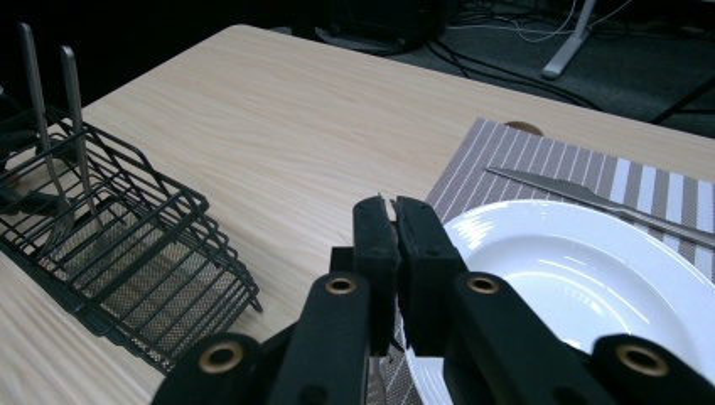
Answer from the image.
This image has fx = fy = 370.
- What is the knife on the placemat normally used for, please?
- Cutting food
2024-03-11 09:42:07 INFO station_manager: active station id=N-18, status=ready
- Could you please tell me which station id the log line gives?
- N-18
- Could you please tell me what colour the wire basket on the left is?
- The wire basket is black.
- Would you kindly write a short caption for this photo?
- Robot gripper over a table place setting
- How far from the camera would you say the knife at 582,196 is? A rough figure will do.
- 34 cm
